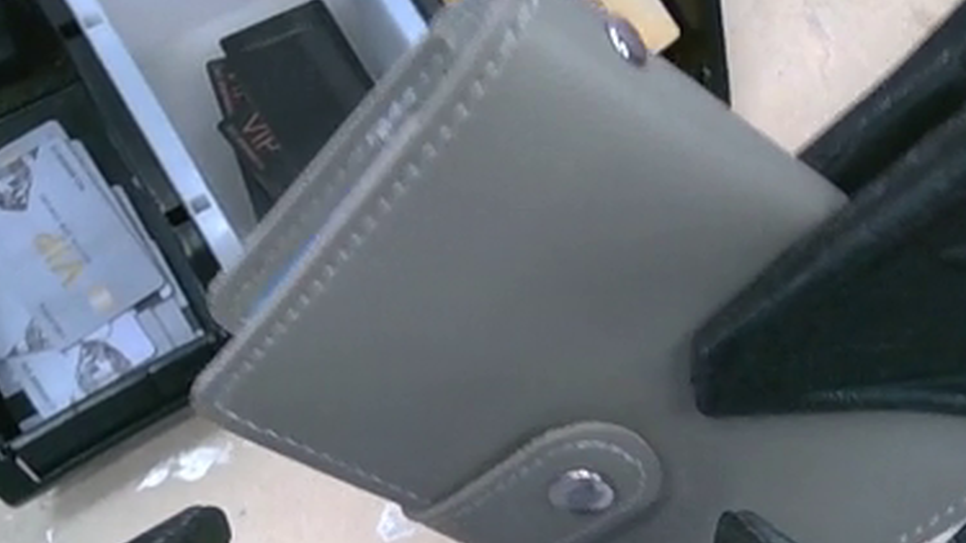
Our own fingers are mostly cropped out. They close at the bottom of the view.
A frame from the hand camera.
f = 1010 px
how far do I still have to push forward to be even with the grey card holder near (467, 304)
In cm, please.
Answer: 0.8 centimetres
